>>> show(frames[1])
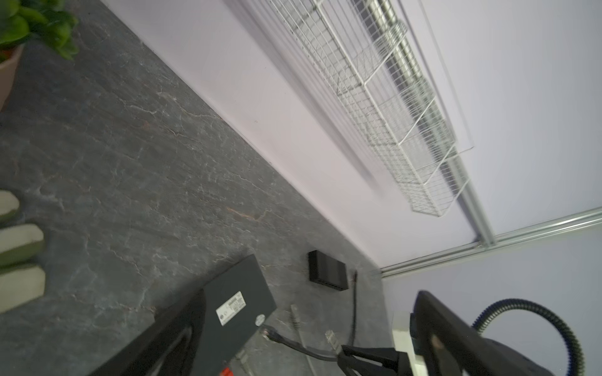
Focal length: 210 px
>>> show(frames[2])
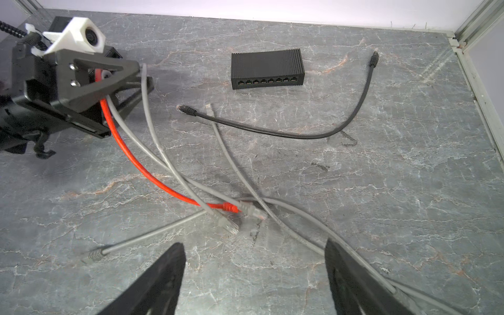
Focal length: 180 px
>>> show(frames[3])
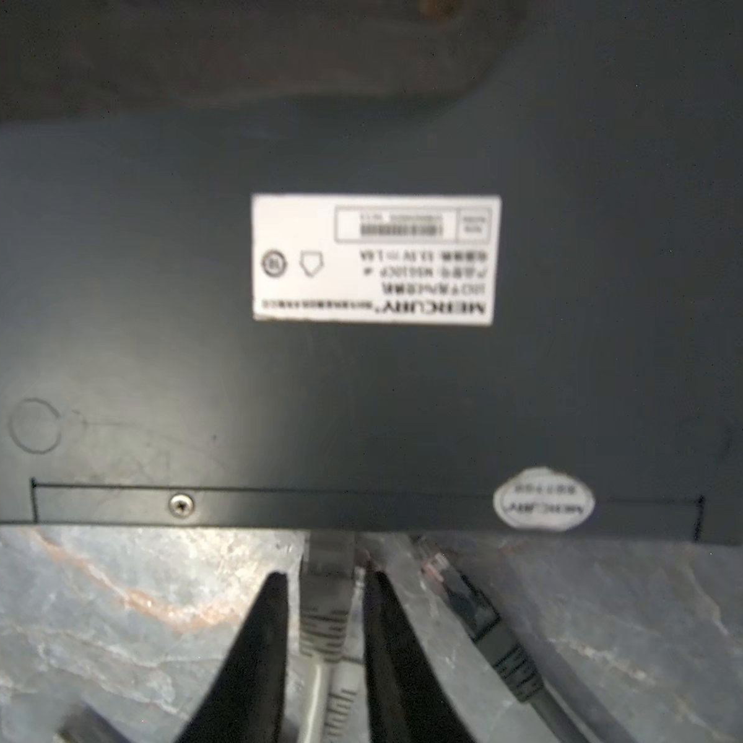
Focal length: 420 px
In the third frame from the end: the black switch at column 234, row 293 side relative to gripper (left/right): left
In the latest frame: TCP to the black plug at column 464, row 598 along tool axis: 0.012 metres
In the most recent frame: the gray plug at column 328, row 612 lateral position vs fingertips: right 0.002 metres
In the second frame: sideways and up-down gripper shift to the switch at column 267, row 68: right 0.030 metres and up 0.068 metres
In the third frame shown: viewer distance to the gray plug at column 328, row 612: 0.096 metres
